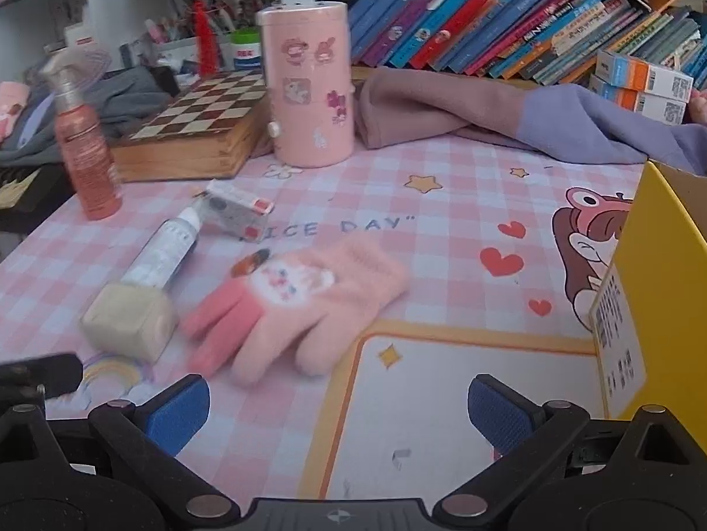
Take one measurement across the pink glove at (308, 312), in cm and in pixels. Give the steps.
Actual size ≈ 13.5 cm
Edge pixels: (199, 345), (407, 283)
Apparent size = √((407 - 199)² + (345 - 283)²) = 217 px
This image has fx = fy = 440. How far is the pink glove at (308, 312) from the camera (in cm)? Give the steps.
Distance = focal length · actual size / apparent size = 440 · 13.5 / 217 = 27.4 cm
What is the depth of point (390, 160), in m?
0.43
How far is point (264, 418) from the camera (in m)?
0.22
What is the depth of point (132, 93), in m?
0.51
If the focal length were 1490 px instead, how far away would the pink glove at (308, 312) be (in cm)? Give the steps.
Distance = focal length · actual size / apparent size = 1490 · 13.5 / 217 = 92.7 cm
